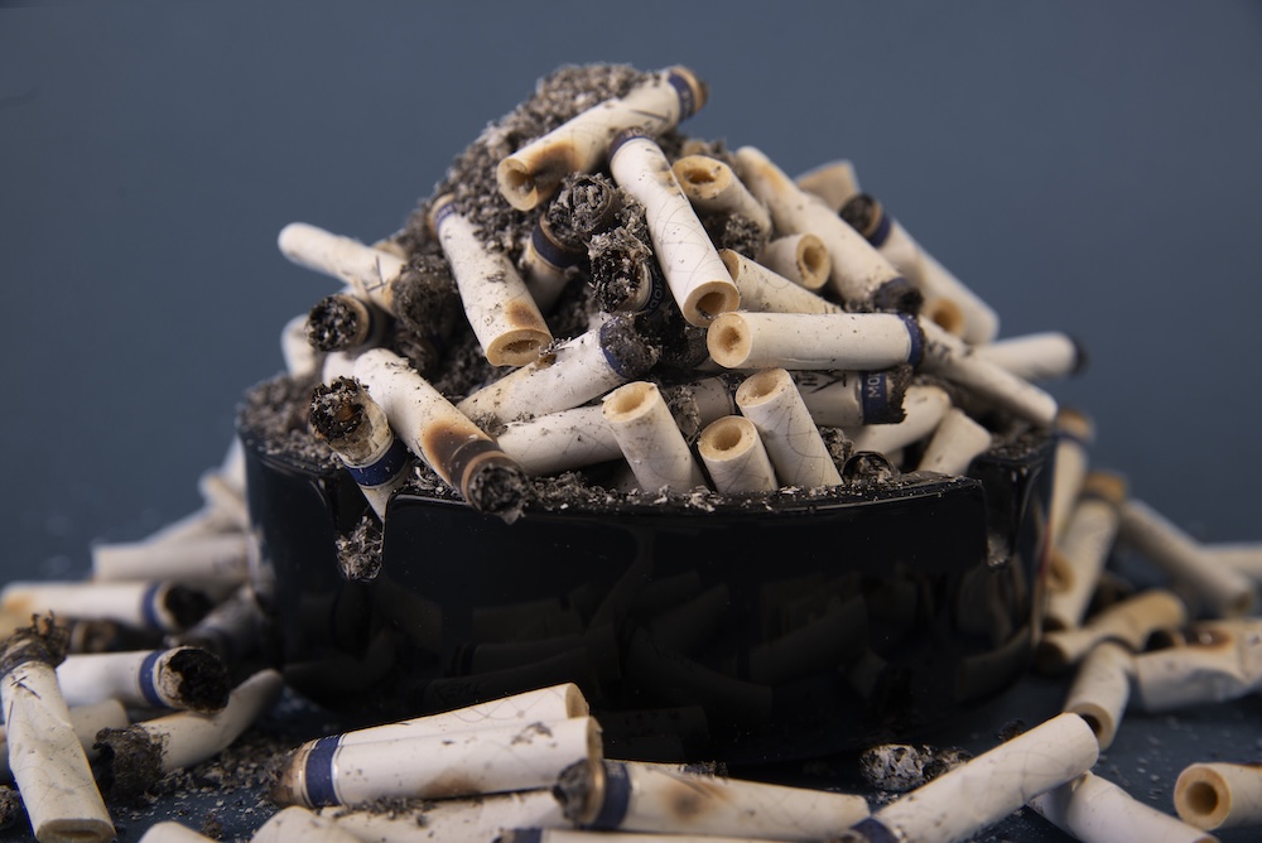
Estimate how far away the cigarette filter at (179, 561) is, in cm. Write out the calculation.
Edge pixels: (92, 558), (248, 558)
True span ≈ 2.7 cm
Apparent span = 248 − 92 = 156 px
Focal length ≈ 2310 px
Depth = focal length × true span ÷ apparent span = 2310 × 2.7 ÷ 156 = 40.0 cm
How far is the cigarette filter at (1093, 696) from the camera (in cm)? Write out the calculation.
Edge pixels: (1132, 656), (1098, 744)
True span ≈ 1.3 cm
Apparent span = √((1132 − 1098)² + (744 − 656)²) = 94 px
Depth = focal length × true span ÷ apparent span = 2310 × 1.3 ÷ 94 = 31.9 cm
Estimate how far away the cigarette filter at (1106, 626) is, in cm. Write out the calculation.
Edge pixels: (1039, 667), (1184, 604)
True span ≈ 2.3 cm
Apparent span = √((1184 − 1039)² + (667 − 604)²) = 158 px
Depth = focal length × true span ÷ apparent span = 2310 × 2.3 ÷ 158 = 33.6 cm
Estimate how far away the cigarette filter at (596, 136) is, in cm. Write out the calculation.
Edge pixels: (500, 193), (699, 80)
True span ≈ 3.3 cm
Apparent span = √((699 − 500)² + (193 − 80)²) = 229 px
Depth = focal length × true span ÷ apparent span = 2310 × 3.3 ÷ 229 = 33.3 cm
